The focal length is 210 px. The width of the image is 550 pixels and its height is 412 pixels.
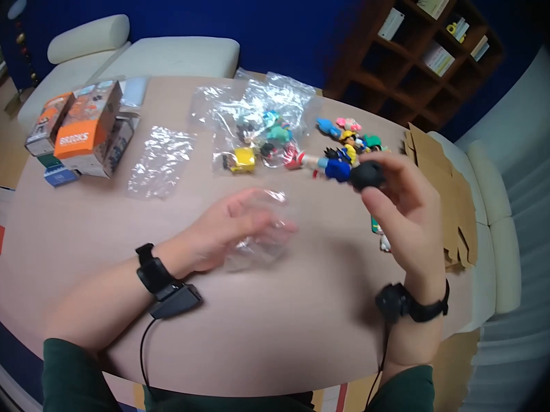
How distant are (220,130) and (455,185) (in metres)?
0.615

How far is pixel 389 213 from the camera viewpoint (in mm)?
163

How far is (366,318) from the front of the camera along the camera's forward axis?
28.7 centimetres

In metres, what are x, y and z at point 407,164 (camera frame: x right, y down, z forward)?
(0.121, -0.038, 0.163)

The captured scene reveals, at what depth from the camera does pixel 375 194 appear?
0.168 meters

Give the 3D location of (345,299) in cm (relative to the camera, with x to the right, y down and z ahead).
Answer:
(10.9, 14.2, 28.6)

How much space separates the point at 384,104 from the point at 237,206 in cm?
176.5

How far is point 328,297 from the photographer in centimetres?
28.4

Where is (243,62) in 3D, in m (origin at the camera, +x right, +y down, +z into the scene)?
(-0.291, -1.454, 1.759)

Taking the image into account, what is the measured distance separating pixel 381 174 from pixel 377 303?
6.05 inches

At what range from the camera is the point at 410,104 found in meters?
1.369

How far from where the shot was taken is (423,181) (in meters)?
0.155

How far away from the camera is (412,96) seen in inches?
50.69

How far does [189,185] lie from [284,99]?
0.226 meters

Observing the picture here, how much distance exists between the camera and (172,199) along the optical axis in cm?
30.4

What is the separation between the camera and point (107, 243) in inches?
8.75
